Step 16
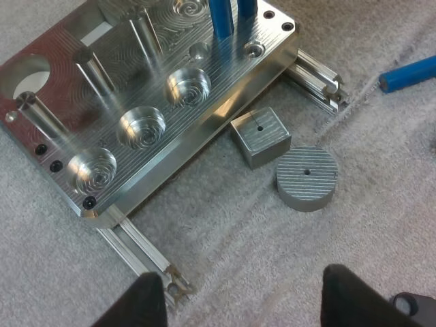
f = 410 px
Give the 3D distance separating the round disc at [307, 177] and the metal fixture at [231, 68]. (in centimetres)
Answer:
11.2
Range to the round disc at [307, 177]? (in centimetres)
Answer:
33.6
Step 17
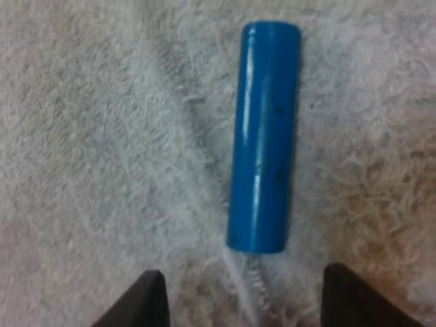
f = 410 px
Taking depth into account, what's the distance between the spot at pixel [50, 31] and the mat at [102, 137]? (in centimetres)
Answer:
5.6
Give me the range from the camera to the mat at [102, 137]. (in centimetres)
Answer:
16.6
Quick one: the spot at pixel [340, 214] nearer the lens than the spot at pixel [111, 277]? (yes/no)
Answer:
yes
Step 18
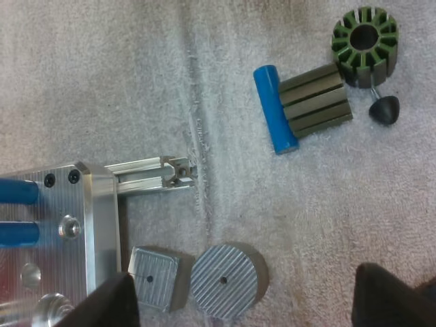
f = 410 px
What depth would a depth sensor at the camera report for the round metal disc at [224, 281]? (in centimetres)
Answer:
28.4
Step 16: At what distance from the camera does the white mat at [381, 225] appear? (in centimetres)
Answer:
34.1
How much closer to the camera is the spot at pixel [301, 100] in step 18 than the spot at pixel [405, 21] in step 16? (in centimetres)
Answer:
15.3
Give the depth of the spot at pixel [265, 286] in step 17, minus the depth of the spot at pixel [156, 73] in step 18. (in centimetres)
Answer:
-22.5
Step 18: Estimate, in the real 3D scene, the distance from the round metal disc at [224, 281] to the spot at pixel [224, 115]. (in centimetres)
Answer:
12.7
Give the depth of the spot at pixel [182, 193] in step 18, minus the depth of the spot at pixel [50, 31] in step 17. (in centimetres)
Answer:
15.3
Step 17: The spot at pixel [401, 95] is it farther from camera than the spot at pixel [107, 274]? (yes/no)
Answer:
no
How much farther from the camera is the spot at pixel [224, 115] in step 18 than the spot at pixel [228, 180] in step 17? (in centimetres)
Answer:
19.1
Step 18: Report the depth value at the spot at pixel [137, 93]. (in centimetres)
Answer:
36.0
